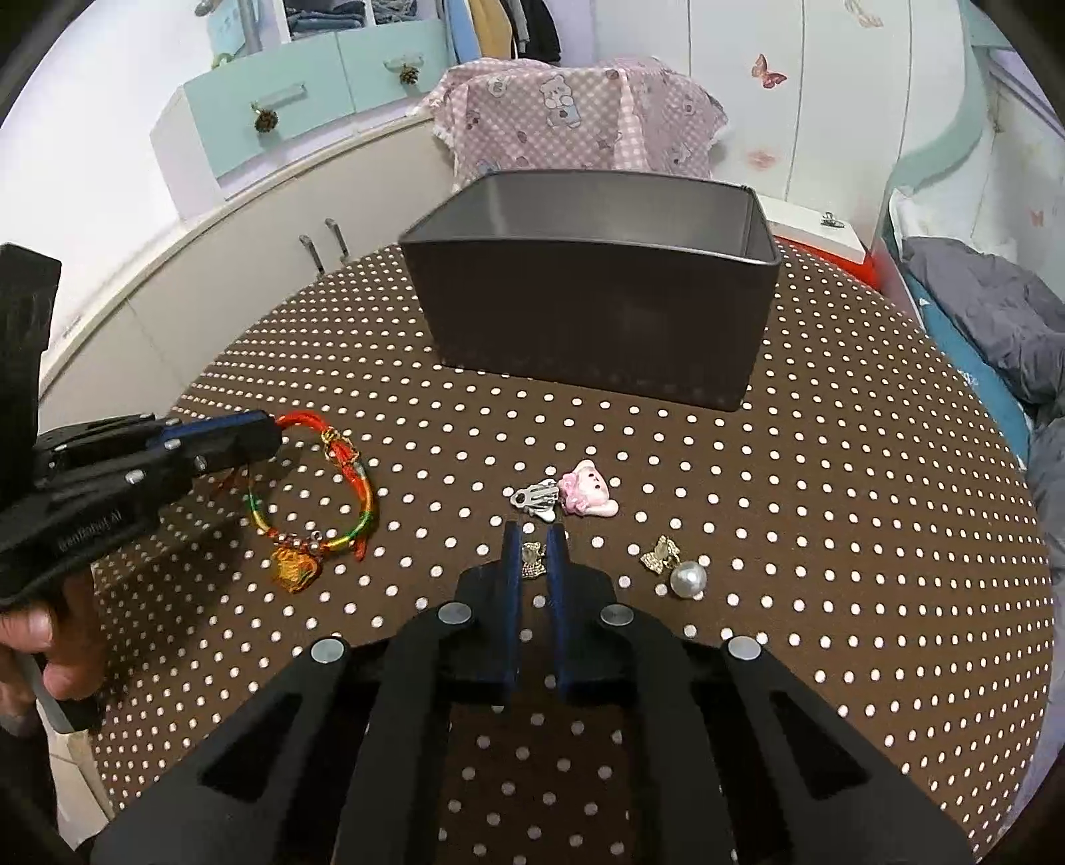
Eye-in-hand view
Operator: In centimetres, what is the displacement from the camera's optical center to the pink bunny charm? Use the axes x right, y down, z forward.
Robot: 1.9, 2.0, 13.3
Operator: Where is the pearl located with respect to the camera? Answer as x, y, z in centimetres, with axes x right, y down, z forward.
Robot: 4.6, 4.3, 10.9
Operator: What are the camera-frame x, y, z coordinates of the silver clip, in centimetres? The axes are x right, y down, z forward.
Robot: 0.1, 2.2, 13.6
